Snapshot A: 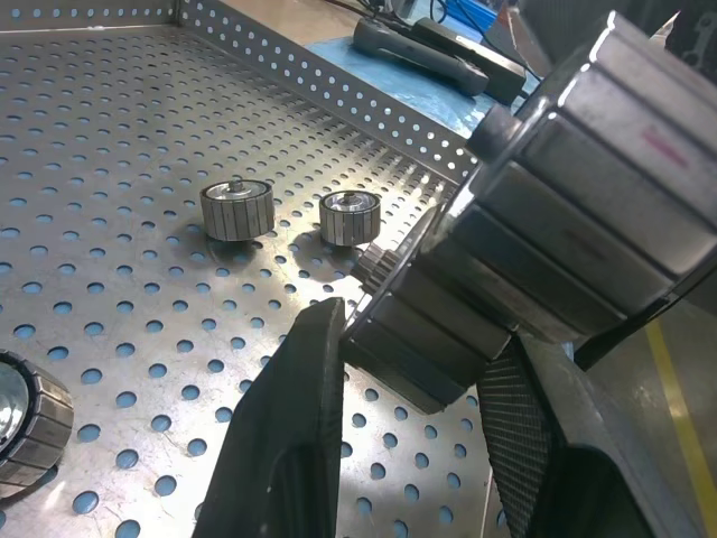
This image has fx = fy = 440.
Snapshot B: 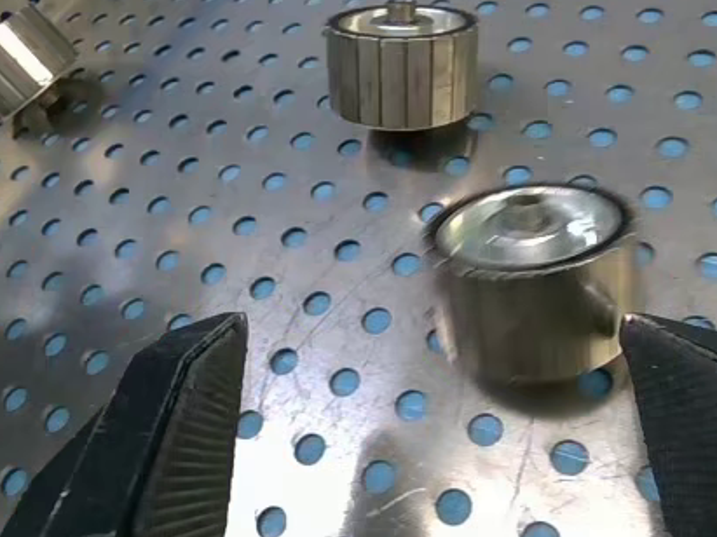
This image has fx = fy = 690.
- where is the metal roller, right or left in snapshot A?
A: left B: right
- A
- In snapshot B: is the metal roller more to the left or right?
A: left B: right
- B
